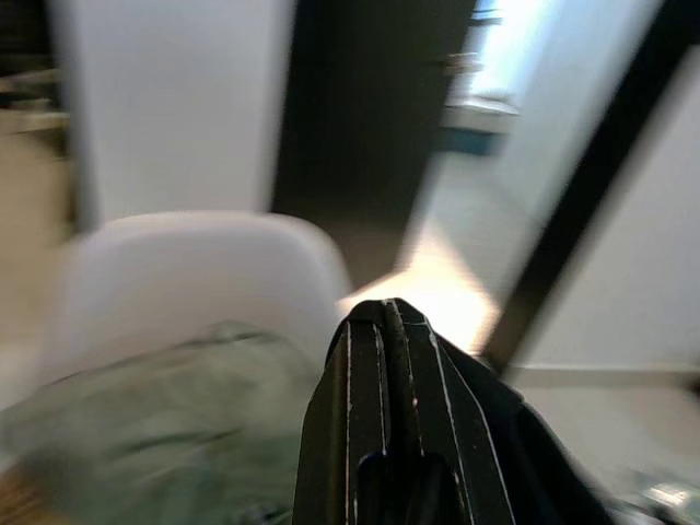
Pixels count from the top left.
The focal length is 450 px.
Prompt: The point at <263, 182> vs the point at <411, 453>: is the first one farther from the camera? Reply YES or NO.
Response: YES

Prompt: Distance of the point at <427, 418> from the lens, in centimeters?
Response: 6.9

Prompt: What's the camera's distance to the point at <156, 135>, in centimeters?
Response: 78.1

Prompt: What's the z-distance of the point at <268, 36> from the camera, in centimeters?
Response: 74.8

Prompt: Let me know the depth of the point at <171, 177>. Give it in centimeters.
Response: 81.6

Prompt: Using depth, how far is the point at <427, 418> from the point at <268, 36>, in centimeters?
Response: 80.5

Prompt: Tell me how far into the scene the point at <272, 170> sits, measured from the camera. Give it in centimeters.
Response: 84.3

